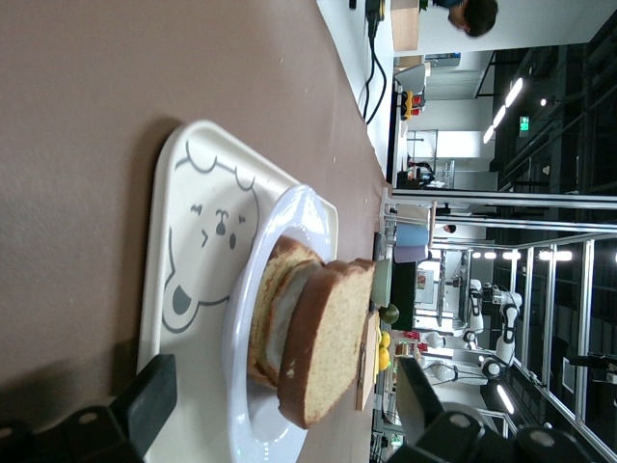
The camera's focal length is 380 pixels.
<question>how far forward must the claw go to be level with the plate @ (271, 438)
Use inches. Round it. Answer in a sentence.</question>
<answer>For the fingertips to be even with the plate @ (271, 438), the arm must advance 4 inches.</answer>
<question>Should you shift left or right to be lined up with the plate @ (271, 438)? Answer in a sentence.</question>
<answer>In this image, the plate @ (271, 438) sits on the gripper's left.</answer>
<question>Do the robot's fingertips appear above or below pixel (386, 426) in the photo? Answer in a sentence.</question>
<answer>The robot's fingertips appear above pixel (386, 426) in the photo.</answer>
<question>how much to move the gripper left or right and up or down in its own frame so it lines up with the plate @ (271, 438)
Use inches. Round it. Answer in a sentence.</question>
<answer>The in-plane displacement from the gripper axis to the plate @ (271, 438) amounts to 1 inch to the left and 4 inches down.</answer>
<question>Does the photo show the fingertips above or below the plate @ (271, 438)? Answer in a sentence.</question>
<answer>The fingertips appear above the plate @ (271, 438) in the photo.</answer>
